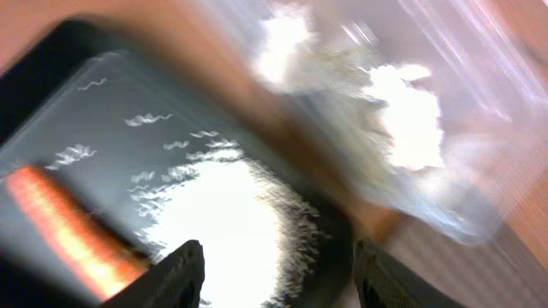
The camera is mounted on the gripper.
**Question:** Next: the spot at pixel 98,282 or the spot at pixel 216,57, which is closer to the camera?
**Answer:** The spot at pixel 98,282.

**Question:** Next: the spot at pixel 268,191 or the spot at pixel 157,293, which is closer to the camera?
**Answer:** The spot at pixel 157,293.

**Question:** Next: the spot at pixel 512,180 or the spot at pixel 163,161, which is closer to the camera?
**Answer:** The spot at pixel 163,161.

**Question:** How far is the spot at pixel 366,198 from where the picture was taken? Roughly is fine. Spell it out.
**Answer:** Twenty-seven centimetres.

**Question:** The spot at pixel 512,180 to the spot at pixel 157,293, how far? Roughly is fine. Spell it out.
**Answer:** Thirty-nine centimetres.

